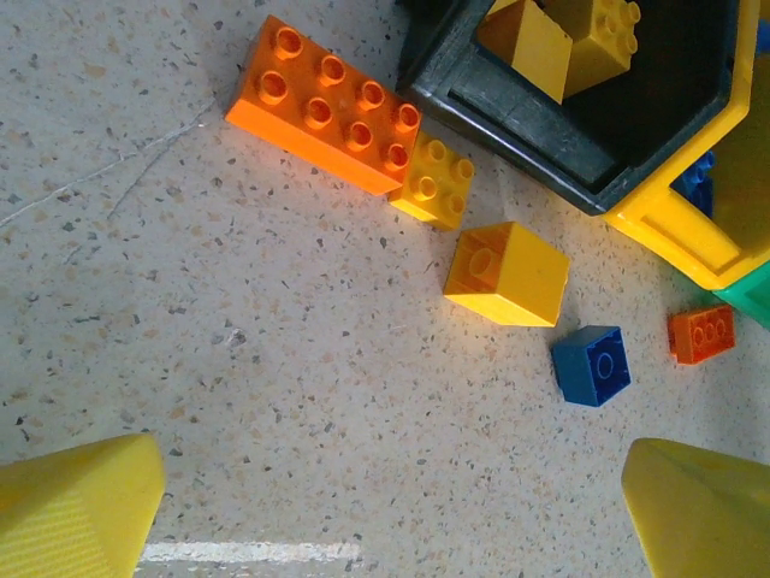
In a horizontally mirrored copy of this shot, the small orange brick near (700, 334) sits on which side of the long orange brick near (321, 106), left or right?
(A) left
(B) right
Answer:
A
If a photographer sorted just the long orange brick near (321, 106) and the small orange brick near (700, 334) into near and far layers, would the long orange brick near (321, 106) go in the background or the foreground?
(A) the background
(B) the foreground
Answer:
B
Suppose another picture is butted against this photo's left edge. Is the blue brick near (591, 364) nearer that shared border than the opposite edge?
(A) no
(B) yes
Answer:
A
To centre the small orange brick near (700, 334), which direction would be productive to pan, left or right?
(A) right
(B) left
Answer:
A
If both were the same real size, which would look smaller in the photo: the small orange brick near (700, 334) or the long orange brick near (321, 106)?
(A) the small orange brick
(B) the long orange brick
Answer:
A
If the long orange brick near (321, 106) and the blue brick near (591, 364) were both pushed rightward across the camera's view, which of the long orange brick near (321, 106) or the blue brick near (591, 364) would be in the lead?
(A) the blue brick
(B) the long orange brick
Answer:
A
